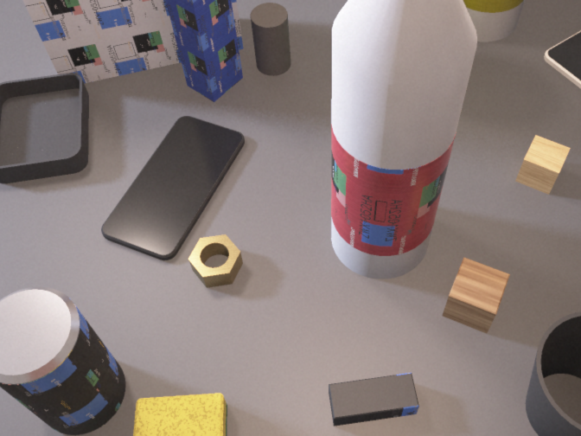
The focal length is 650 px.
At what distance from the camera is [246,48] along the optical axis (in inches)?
28.80

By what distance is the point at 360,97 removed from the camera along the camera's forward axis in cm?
39.2

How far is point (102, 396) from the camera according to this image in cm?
47.7

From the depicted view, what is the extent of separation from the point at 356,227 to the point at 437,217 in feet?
0.40

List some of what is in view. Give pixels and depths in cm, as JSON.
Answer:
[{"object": "nut", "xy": [210, 250], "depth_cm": 57.7}, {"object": "tray", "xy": [37, 128], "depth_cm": 67.5}, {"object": "phone", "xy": [173, 188], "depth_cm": 61.9}, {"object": "block", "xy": [475, 295], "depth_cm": 50.8}]

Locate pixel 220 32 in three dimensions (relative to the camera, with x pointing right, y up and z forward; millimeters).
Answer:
(-67, 179, 635)

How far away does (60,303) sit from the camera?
430 mm

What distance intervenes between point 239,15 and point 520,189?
37.8 centimetres

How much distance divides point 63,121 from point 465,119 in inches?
16.12

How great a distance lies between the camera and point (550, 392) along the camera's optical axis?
497 millimetres

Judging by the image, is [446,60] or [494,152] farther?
[494,152]

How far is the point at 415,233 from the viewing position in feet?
1.68

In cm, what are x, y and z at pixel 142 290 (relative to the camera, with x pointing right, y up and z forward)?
(-12.7, -6.2, 57.0)

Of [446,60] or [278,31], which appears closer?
[446,60]

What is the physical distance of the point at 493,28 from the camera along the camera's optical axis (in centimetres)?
70.5

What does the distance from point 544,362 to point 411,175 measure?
0.18 metres

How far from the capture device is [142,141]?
66.3 cm
